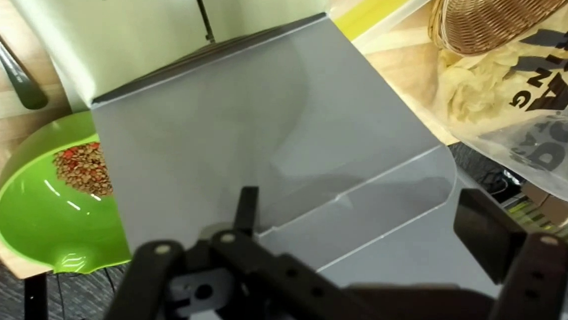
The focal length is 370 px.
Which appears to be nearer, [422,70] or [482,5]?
[482,5]

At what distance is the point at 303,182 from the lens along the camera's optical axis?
169 millimetres

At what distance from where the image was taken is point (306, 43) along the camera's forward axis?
21.8 centimetres

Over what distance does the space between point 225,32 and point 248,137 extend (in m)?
0.07

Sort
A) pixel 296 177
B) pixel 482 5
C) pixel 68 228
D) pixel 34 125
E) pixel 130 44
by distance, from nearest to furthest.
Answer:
pixel 296 177, pixel 130 44, pixel 34 125, pixel 68 228, pixel 482 5

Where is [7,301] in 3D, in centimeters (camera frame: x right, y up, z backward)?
(-129.5, -66.2, -174.0)

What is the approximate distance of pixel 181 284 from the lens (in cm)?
10.7

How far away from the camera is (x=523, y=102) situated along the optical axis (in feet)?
1.56

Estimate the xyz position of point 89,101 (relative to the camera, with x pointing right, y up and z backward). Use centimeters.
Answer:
(-10.6, 3.2, -20.2)

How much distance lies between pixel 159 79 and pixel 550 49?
19.45 inches

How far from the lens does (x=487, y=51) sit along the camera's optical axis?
1.524 ft

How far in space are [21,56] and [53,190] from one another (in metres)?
0.14

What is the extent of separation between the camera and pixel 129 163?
0.18m

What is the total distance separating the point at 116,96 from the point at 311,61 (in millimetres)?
110

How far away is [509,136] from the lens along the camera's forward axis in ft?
1.76

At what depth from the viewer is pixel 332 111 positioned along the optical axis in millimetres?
188

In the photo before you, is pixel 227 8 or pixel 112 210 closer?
pixel 227 8

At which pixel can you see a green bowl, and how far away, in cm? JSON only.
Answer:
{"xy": [29, 200], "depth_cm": 36.2}
